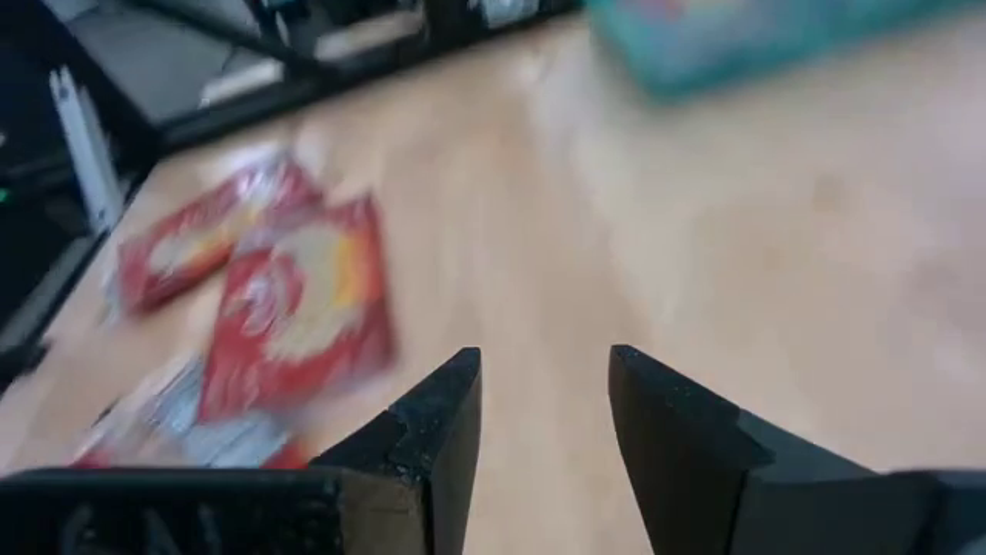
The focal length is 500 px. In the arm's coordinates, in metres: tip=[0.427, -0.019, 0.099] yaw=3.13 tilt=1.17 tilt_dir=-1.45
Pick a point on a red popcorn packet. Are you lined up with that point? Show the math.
Red popcorn packet: pixel (302, 336)
Spot straight below the gripper: (608, 525)
Gap right in the picture: about -0.147 m
Gap up in the picture: about 0.104 m
Picture right, in the arm's axes = (cos(yaw), sin(yaw)) = (cos(3.13), sin(3.13)) = (-1.000, 0.012)
Picture up, in the arm's axes = (-sin(yaw), cos(yaw)) = (-0.012, -1.000)
Move = gap right * picture right + gap up * picture up = -0.147 * (-1.000, 0.012) + 0.104 * (-0.012, -1.000) = (0.146, -0.106) m
Target = tip + move = (0.427, -0.019) + (0.146, -0.106) = (0.573, -0.125) m
Length of the move = sqrt(0.146^2 + (-0.106)^2) = 0.180 m
Lined up (within 0.02 m)? 0.180 >= 0.02, so no
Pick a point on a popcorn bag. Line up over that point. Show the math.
Popcorn bag: pixel (148, 433)
Spot straight below the gripper: (608, 525)
Gap right in the picture: about -0.226 m
Gap up in the picture: about 0.058 m
Picture right, in the arm's axes = (cos(yaw), sin(yaw)) = (cos(3.13), sin(3.13)) = (-1.000, 0.012)
Picture up, in the arm's axes = (-sin(yaw), cos(yaw)) = (-0.012, -1.000)
Move = gap right * picture right + gap up * picture up = -0.226 * (-1.000, 0.012) + 0.058 * (-0.012, -1.000) = (0.225, -0.061) m
Target = tip + move = (0.427, -0.019) + (0.225, -0.061) = (0.652, -0.080) m
Length of the move = sqrt(0.225^2 + (-0.061)^2) = 0.233 m
Lined up already (within 0.02 m)? 0.233 >= 0.02, so no
